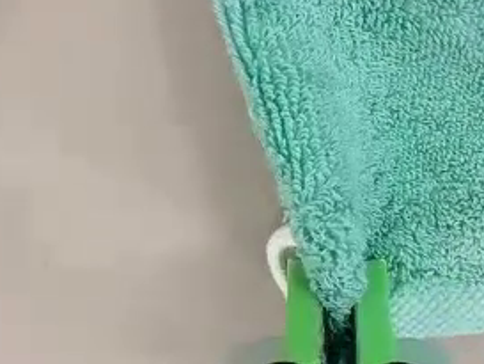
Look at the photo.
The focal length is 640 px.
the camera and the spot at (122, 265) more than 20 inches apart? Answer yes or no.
no
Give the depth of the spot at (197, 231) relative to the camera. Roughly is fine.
7 inches
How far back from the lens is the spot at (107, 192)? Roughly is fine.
7 inches
